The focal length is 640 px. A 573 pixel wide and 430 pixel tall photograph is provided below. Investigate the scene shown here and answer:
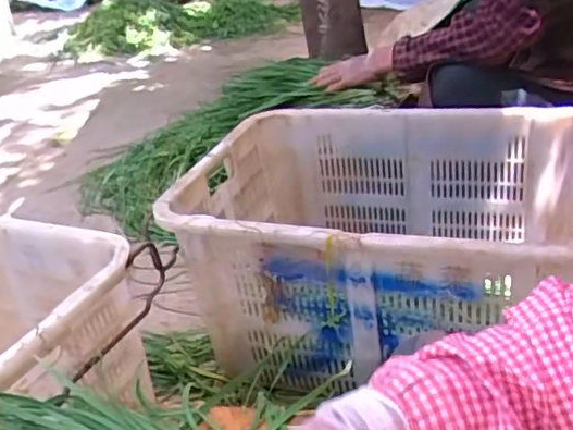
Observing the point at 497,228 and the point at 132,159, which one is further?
the point at 132,159

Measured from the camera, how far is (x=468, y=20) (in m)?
1.10

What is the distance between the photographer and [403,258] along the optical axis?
81.9cm

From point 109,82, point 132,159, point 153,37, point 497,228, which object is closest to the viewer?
point 497,228

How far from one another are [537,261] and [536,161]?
417 millimetres

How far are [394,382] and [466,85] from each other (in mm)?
941

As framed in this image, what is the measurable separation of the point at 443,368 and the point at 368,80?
3.449 ft

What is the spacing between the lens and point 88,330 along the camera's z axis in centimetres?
83.7

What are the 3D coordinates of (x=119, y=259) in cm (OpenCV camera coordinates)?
(-22.5, 6.0, 86.8)

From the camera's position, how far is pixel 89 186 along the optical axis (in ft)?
5.97

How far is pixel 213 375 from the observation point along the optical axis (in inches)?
43.14

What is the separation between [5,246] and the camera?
3.383 feet

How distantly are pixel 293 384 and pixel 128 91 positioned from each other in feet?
5.66

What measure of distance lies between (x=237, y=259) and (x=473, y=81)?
567mm

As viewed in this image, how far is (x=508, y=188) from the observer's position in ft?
3.74

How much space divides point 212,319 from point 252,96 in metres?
0.56

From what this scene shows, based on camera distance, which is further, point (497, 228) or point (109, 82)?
point (109, 82)

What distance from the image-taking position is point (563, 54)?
117.2 cm

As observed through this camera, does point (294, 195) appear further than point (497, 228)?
Yes

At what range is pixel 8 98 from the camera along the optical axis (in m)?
2.45

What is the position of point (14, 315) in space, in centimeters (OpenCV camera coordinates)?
(-46.3, 17.1, 110.7)

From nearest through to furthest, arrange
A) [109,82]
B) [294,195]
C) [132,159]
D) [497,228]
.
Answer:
[497,228], [294,195], [132,159], [109,82]

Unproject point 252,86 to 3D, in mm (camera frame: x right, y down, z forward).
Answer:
(-73, -280, 1409)
